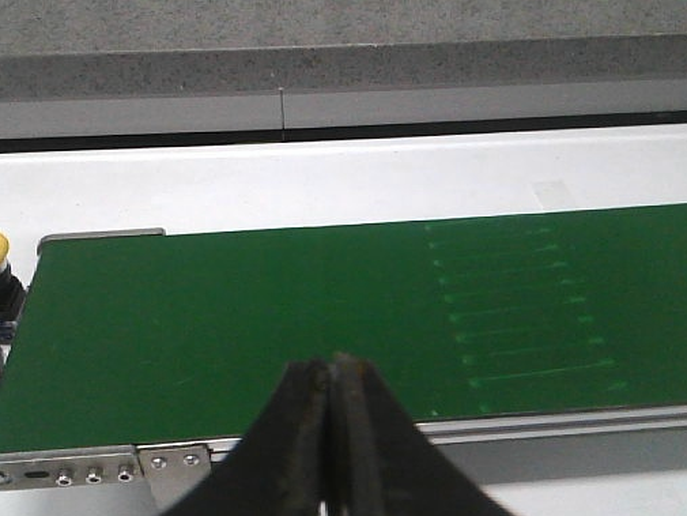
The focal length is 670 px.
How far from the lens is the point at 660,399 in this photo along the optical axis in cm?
34.7

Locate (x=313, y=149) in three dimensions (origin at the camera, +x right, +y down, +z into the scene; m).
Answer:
(-0.027, -0.100, 0.609)

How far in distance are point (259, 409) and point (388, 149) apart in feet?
1.090

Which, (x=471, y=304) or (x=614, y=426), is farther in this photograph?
(x=471, y=304)

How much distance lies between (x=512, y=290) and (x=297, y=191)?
23.2 cm

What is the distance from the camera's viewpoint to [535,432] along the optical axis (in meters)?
0.348

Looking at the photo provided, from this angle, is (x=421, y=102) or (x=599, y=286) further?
(x=421, y=102)

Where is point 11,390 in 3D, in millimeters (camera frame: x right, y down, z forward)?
(-172, 68, 344)

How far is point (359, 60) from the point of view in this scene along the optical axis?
0.559 metres

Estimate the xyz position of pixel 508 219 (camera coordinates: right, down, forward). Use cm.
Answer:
(10.8, -2.5, 44.0)

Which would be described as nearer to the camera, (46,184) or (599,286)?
(599,286)

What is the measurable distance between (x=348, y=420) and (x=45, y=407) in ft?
0.949

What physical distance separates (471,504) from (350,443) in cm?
2.1

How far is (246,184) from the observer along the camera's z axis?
571 millimetres

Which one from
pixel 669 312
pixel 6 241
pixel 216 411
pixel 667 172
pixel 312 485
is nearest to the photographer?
pixel 312 485

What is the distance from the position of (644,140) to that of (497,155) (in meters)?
0.140

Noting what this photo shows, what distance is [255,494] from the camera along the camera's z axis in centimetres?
7.4

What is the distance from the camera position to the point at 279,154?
1.978 ft

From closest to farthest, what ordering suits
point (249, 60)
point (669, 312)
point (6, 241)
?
1. point (669, 312)
2. point (6, 241)
3. point (249, 60)

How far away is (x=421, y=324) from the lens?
37.8 cm

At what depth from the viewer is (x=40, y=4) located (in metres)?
0.589

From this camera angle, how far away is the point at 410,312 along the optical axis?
1.260 feet

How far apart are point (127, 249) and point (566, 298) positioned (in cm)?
26.8
